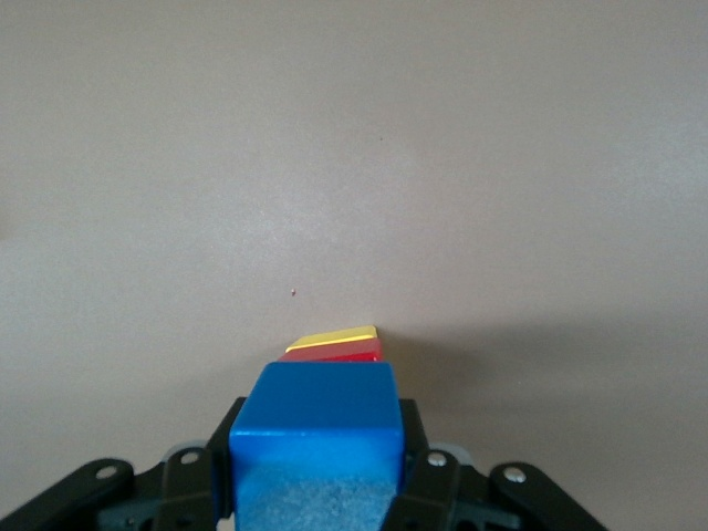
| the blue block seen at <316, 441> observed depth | 0.120 m. |
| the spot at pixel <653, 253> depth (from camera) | 0.268 m. |
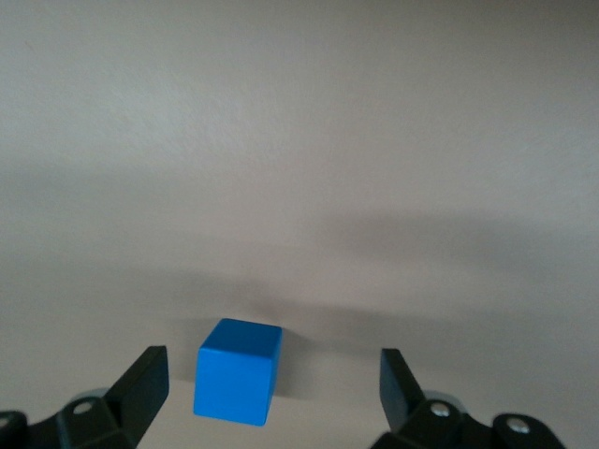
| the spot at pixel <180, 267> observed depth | 0.268 m. |
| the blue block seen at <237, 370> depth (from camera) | 0.225 m. |
